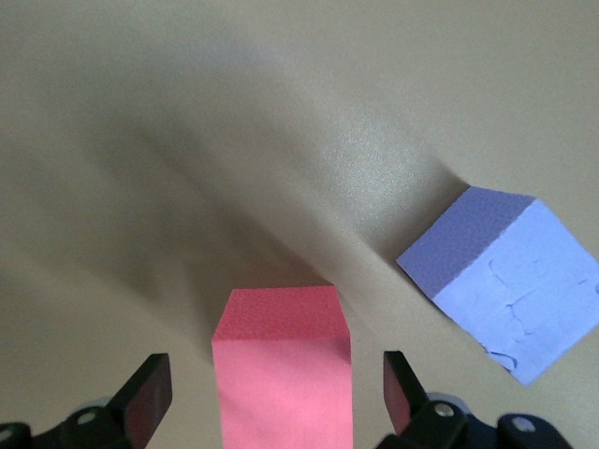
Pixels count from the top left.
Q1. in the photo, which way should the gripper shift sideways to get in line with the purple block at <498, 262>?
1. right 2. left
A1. 1

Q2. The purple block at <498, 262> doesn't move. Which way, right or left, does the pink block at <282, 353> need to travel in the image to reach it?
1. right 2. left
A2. 1

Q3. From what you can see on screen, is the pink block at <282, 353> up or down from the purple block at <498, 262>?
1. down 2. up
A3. 1

